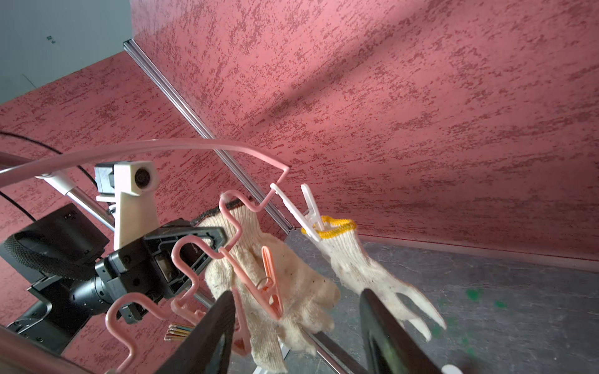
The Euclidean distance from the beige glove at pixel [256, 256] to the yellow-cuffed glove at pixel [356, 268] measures 11 cm.
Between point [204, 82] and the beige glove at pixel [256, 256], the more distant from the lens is point [204, 82].
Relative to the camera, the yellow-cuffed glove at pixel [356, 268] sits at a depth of 23 cm.
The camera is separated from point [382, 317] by 7 cm.
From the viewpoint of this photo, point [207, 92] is 68 cm away.
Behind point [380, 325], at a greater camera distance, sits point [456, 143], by 28 cm.
